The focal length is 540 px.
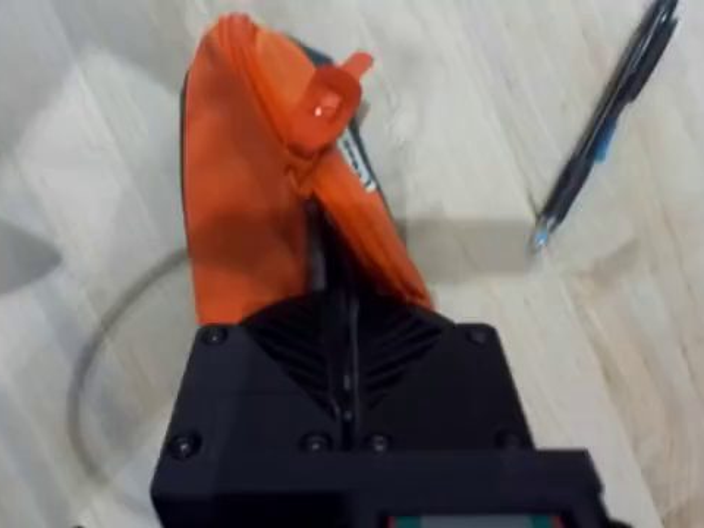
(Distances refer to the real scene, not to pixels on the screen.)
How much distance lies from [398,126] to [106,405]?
0.676 feet

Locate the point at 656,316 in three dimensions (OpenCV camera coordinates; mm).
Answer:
(165, 28, 295)

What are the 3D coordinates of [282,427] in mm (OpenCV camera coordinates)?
(-17, 39, 128)

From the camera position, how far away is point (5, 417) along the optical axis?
269mm

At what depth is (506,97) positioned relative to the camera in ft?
0.912

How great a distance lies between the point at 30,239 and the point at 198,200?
0.110 metres

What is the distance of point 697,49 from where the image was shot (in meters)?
0.285

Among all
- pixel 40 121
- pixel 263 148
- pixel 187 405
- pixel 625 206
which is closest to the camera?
pixel 187 405

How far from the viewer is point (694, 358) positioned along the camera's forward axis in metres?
0.299

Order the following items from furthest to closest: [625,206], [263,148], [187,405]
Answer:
[625,206] → [263,148] → [187,405]

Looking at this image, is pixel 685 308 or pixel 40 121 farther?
pixel 685 308

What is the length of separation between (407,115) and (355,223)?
117 millimetres

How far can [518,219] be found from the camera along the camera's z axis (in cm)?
28.4

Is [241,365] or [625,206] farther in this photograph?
[625,206]

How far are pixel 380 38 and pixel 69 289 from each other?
0.658 feet

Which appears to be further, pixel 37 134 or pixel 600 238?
pixel 600 238

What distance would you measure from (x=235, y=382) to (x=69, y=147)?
7.20 inches

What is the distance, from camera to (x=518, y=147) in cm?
28.1

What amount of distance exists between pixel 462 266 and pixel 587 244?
69 millimetres

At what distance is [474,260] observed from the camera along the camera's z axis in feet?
0.930

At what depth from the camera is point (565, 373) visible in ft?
0.962

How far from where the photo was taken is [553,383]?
29.3 centimetres

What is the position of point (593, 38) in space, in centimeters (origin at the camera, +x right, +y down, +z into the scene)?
(12.5, -11.7, 28.0)
